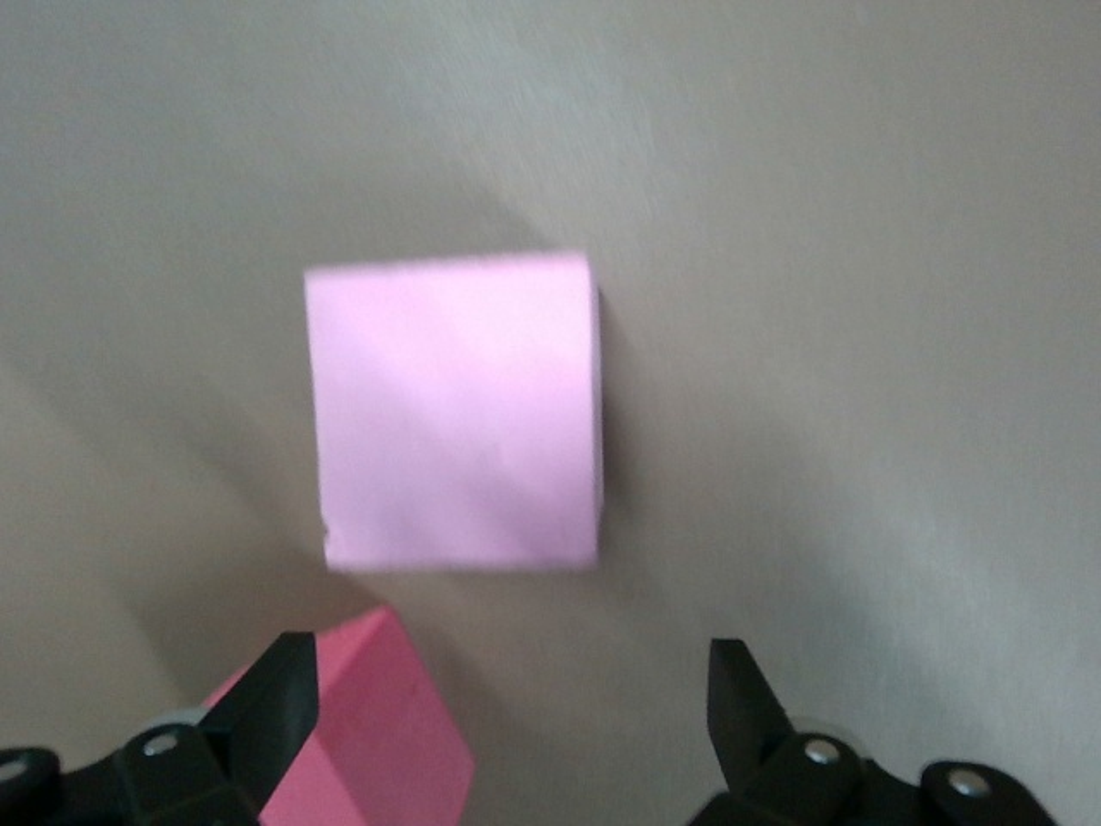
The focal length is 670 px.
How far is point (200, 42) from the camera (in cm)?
19.1
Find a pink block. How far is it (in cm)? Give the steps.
Position in the image: (456, 369)
Edges: (449, 261), (463, 566)
Apparent size = sqrt((463 - 449)^2 + (566 - 261)^2) = 305 px
True size: about 6.3 cm
Depth = focal length * true size / apparent size = 670 * 6.3 / 305 = 13.8 cm
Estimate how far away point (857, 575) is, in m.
0.20
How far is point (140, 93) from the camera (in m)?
0.20
